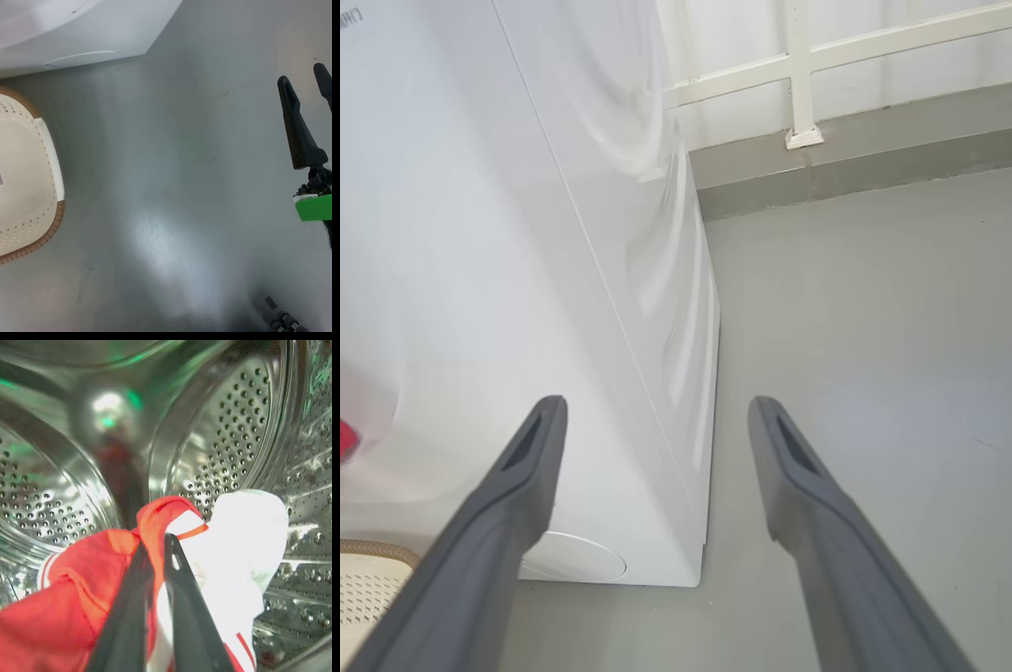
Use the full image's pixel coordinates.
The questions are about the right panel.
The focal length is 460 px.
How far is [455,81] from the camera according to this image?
12.8 centimetres

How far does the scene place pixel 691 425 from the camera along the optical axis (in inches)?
15.43

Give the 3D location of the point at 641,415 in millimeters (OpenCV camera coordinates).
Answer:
(-20, 46, 267)

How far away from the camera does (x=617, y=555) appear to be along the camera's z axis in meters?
0.34

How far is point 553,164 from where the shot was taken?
0.18m

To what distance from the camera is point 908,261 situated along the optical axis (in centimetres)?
63.3

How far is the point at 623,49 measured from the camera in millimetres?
297

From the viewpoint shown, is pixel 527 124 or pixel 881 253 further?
pixel 881 253

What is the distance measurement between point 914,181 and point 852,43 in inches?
9.44

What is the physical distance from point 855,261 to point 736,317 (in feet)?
0.62

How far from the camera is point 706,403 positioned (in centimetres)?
47.3

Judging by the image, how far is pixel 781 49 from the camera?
2.433 ft

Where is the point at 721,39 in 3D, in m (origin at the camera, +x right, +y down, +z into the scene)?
(0.073, -0.480, 0.735)

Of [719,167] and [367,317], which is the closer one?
[367,317]

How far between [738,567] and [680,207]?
0.33 metres

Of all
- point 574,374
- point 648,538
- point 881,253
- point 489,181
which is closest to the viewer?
point 489,181

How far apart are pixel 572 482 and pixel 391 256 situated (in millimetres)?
161

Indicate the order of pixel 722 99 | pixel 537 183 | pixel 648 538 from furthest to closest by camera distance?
pixel 722 99, pixel 648 538, pixel 537 183

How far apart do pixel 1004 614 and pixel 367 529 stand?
49.5cm

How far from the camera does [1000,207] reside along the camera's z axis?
0.67 metres

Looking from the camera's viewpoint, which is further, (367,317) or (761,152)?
(761,152)

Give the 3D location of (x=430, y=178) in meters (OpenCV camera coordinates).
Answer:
(-0.082, -0.053, 0.146)

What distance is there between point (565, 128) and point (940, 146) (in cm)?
73.3
